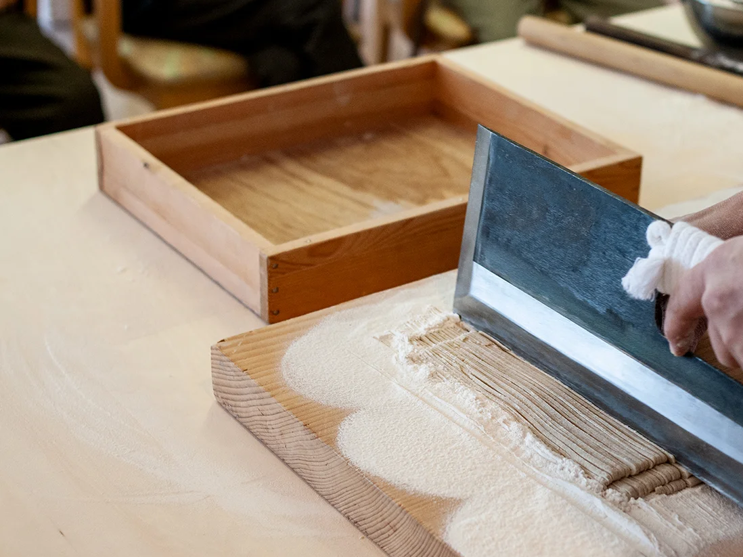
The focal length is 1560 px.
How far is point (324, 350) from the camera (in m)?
1.189
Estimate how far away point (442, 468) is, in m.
1.097
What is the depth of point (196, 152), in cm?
145.7
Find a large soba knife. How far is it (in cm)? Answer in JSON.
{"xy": [610, 332], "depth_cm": 112.5}
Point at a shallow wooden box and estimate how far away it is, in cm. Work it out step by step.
Location: (332, 179)
Opposite edges: (120, 204), (637, 155)
Size in pixels = sqrt((637 - 120)**2 + (204 - 155)**2) = 519 px
Physical size ~ 48.0 cm
Depth = focal length * physical size / size in pixels = 1560 * 48.0 / 519 = 144.3 cm
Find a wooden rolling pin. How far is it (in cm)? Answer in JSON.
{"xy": [661, 68], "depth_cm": 170.0}
